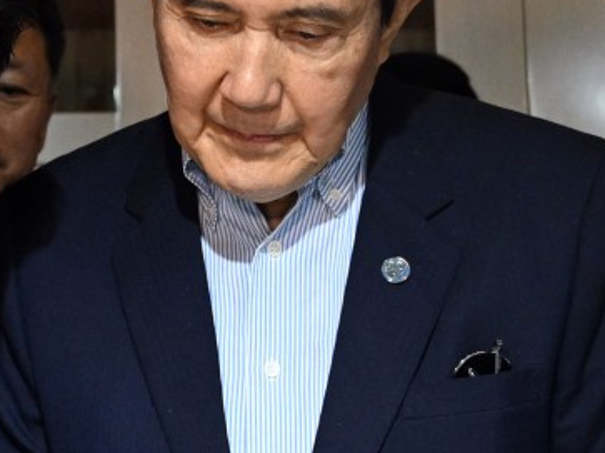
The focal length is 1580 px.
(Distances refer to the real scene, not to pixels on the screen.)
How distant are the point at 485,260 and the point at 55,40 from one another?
3.12 feet

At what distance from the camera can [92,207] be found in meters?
1.46

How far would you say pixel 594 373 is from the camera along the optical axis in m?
1.36

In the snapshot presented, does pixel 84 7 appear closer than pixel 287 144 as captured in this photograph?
No

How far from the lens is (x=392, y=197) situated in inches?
55.8

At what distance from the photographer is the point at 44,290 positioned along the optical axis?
1.41 m

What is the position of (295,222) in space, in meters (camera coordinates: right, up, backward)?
(-0.01, 0.00, -1.43)

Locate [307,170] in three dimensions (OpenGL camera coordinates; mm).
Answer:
(4, 48, -1370)

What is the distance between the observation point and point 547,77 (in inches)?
108

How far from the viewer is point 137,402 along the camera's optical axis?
1.33 meters

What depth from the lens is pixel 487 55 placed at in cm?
272

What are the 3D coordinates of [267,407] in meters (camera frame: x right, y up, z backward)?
(-0.03, -0.15, -1.36)

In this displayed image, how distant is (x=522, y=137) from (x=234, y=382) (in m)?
0.35

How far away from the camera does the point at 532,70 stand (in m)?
2.73

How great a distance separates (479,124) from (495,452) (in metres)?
0.34

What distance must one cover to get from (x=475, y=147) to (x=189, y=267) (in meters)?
0.29

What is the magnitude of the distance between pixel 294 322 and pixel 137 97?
4.27 feet

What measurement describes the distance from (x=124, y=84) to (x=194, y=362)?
1350mm

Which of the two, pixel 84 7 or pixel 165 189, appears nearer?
pixel 165 189

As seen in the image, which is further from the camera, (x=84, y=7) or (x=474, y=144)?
(x=84, y=7)

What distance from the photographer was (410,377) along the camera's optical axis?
1.32m
